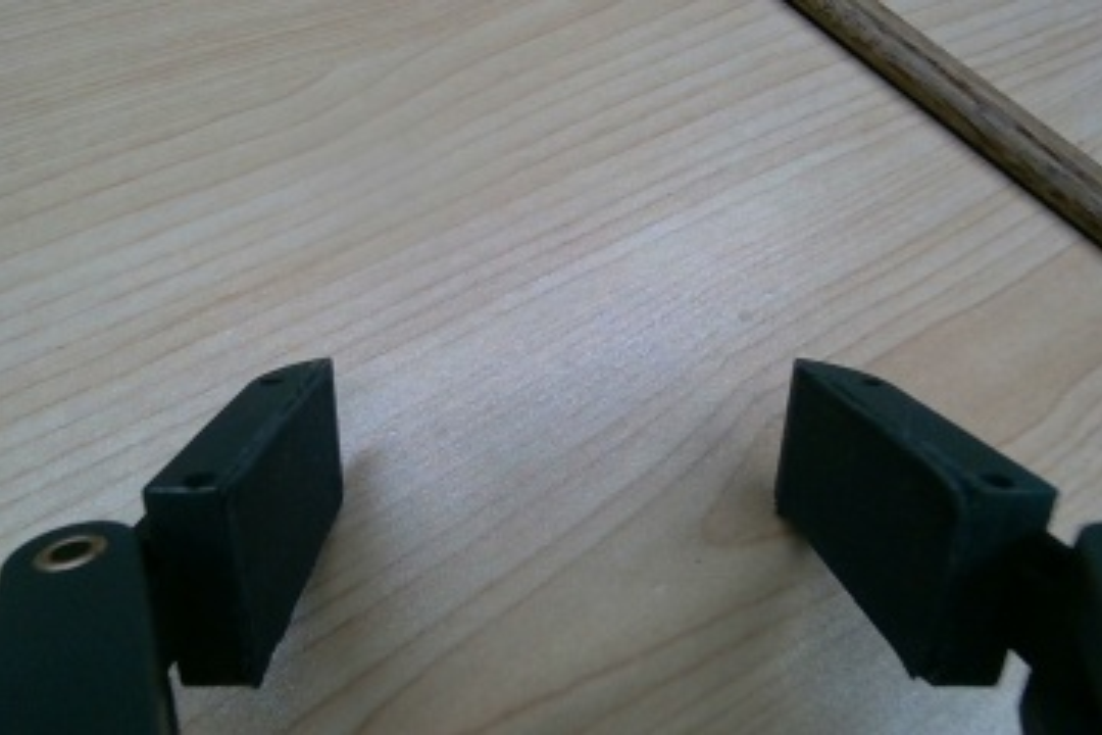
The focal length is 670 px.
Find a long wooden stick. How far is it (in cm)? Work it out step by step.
Location: (1042, 160)
Edge pixels: (966, 138), (1000, 95)
Span in the image = √((1000 - 966)² + (138 - 95)²) = 55 px
True span ≈ 1.2 cm
Distance = focal length × true span / span in the image = 670 × 1.2 / 55 = 14.6 cm
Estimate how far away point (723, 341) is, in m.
0.121
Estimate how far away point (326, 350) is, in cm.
12.0
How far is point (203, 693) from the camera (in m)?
0.086
